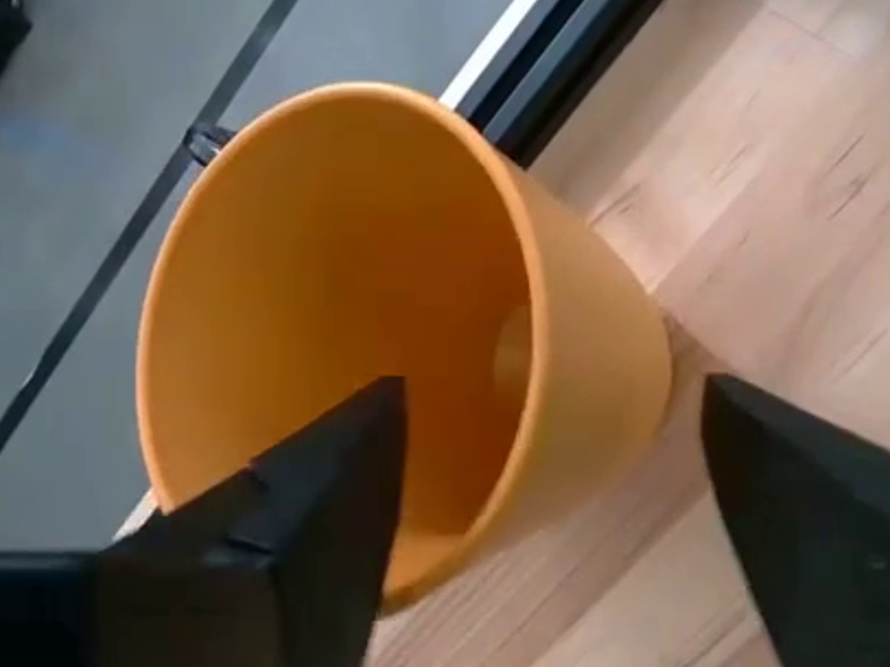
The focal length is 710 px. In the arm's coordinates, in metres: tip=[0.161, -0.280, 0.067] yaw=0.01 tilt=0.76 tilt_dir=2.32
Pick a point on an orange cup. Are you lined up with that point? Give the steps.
Orange cup: at (396, 302)
Where the gripper would land if it went straight down: (578, 400)
Offset right in the image ~ -0.055 m
Offset up in the image ~ 0.022 m
Image right, in the arm's axes = (cos(yaw), sin(yaw)) = (cos(0.01), sin(0.01)) = (1.000, 0.010)
Image up, in the arm's axes = (-sin(yaw), cos(yaw)) = (-0.010, 1.000)
Move = offset right * image right + offset up * image up = -0.055 * (1.000, 0.010) + 0.022 * (-0.010, 1.000) = (-0.055, 0.021) m
Target = tip + move = (0.161, -0.280) + (-0.055, 0.021) = (0.106, -0.259) m
Distance to move = sqrt((-0.055)**2 + 0.021**2) = 0.059 m
Lined up (within 0.02 m)? 0.059 >= 0.02, so no
